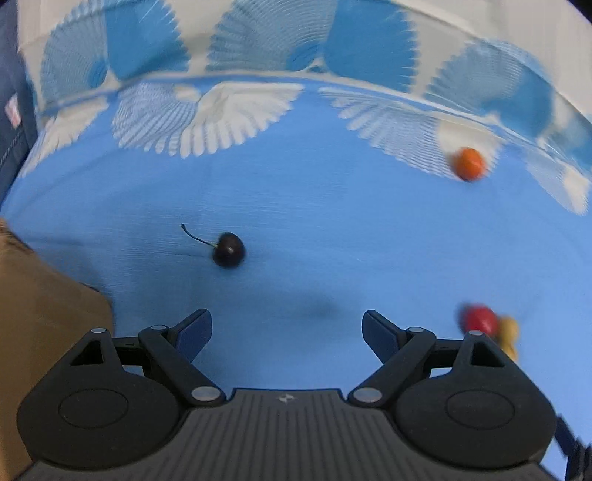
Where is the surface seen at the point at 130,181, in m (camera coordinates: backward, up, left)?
(-0.249, 0.069, 0.166)

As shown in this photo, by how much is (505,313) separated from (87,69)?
610 millimetres

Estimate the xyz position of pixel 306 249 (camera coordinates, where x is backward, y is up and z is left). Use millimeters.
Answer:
(-225, -2, -15)

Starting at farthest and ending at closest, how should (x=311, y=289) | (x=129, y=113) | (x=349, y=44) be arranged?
(x=129, y=113)
(x=349, y=44)
(x=311, y=289)

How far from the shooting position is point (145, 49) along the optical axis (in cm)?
25.6

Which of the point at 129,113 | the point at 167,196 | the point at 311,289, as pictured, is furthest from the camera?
the point at 129,113

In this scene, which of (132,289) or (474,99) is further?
(474,99)

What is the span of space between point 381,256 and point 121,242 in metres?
0.235

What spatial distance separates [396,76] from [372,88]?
40 millimetres

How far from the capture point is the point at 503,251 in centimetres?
23.3

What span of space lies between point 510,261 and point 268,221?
263mm

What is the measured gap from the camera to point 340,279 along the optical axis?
0.707 ft

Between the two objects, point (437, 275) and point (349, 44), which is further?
point (349, 44)

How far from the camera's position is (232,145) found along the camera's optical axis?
0.267 meters

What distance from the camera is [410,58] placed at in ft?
0.898

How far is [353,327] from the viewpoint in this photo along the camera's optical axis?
20.0cm

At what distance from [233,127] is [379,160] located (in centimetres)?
16.0

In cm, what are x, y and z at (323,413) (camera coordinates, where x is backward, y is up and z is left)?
(-5.3, -3.7, -0.8)

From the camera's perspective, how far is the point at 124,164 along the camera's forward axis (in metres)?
0.259

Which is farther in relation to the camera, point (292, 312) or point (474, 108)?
point (474, 108)

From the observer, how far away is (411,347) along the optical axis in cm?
8.5

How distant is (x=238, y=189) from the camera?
9.70 inches

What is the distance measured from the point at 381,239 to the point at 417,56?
0.868 ft
